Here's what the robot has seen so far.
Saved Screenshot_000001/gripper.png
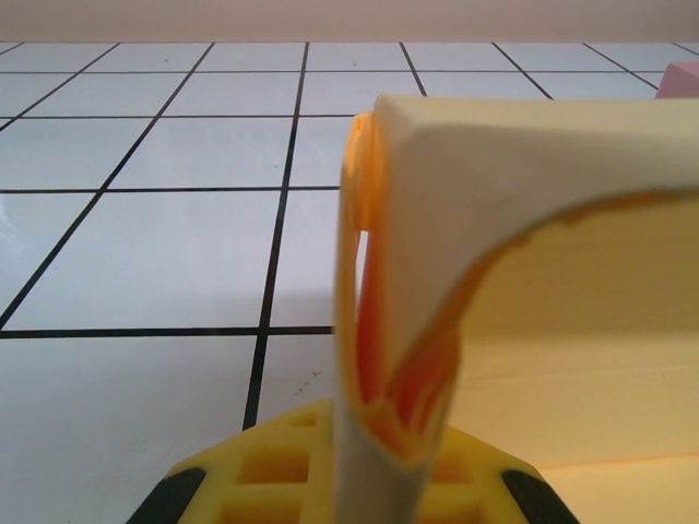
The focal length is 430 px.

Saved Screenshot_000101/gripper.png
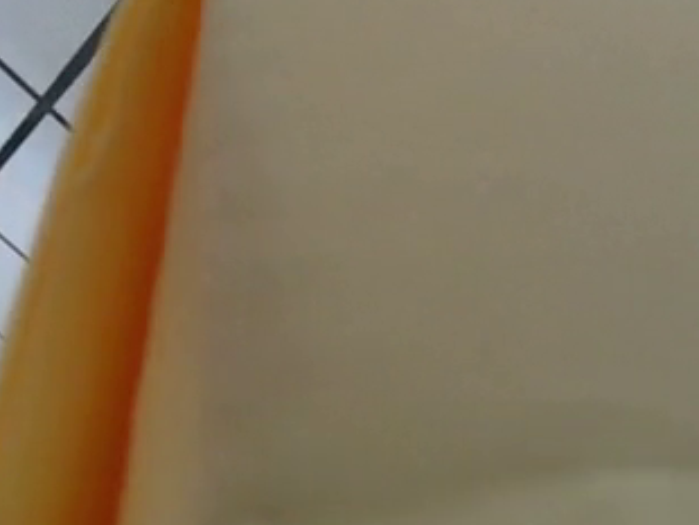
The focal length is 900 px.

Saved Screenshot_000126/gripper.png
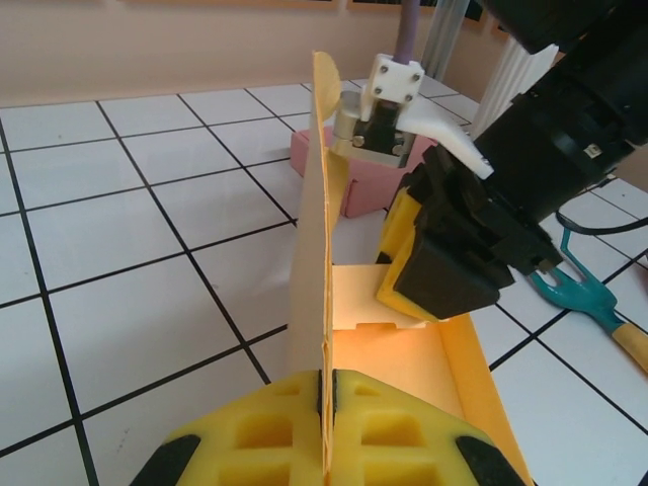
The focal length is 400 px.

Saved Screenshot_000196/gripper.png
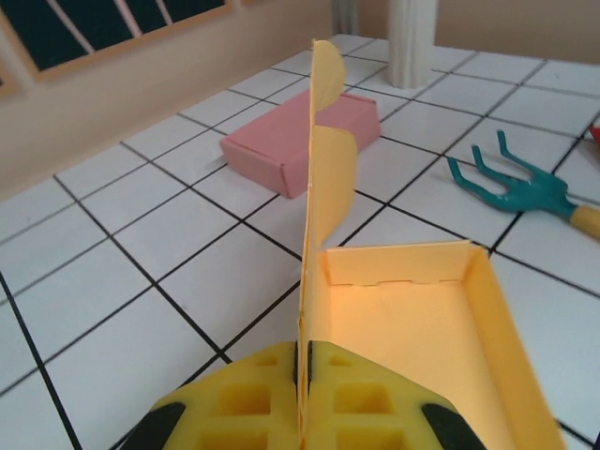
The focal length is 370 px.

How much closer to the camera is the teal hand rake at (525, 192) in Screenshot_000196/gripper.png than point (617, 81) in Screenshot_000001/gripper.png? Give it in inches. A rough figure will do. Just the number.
2
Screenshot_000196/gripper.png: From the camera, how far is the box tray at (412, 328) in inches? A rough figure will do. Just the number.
10
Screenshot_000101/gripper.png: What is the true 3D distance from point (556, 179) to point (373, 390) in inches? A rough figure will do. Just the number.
1
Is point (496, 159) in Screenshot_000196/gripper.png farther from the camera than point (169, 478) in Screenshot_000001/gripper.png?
yes
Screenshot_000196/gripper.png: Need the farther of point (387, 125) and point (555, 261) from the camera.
point (387, 125)
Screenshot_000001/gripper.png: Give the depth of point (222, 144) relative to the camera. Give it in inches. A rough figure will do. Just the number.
11
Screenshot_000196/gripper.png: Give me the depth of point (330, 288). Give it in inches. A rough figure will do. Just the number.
11
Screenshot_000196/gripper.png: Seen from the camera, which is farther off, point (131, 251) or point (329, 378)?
point (131, 251)
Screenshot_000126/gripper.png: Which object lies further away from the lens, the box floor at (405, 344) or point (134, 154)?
point (134, 154)
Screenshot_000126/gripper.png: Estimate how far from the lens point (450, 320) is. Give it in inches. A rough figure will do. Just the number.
11
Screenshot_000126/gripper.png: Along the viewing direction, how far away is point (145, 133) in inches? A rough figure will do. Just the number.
18
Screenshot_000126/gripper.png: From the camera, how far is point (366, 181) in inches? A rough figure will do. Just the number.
15
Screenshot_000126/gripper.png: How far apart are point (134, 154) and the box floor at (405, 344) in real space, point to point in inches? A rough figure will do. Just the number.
13
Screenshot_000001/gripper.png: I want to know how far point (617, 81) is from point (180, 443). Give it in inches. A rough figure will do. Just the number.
17
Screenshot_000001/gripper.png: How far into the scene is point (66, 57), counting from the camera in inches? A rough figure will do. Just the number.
16
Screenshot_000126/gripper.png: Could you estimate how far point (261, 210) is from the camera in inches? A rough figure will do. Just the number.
15
